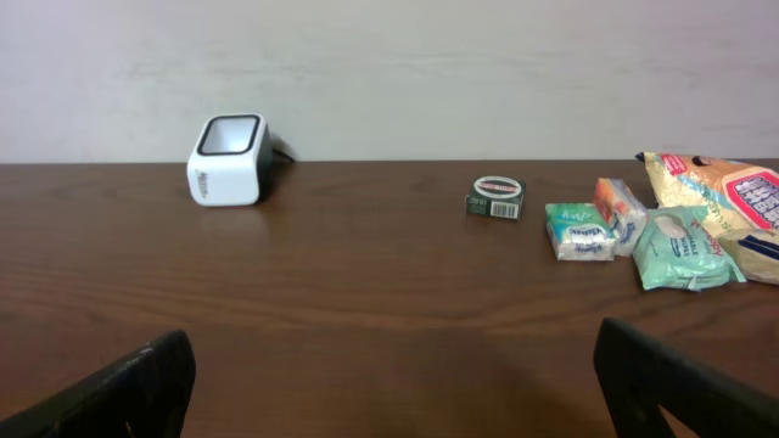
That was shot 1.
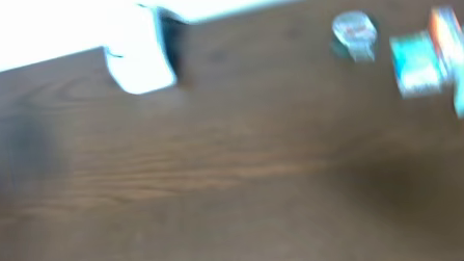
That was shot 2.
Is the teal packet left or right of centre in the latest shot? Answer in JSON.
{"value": "right"}

